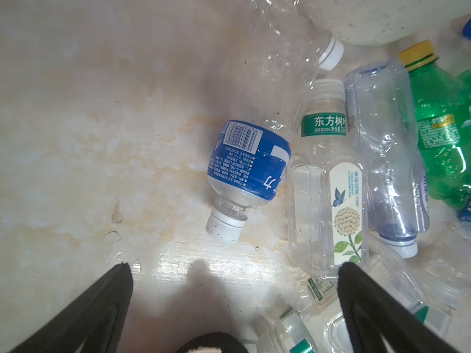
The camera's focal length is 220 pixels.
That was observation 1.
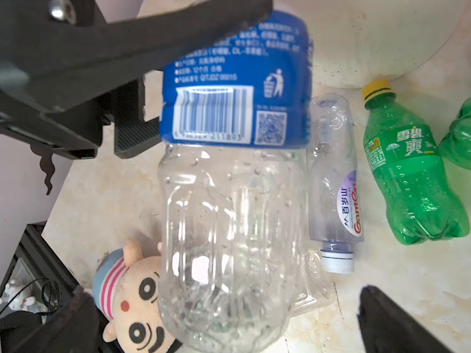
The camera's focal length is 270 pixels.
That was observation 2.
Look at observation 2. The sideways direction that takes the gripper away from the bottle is left.
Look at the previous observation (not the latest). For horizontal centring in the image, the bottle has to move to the left.
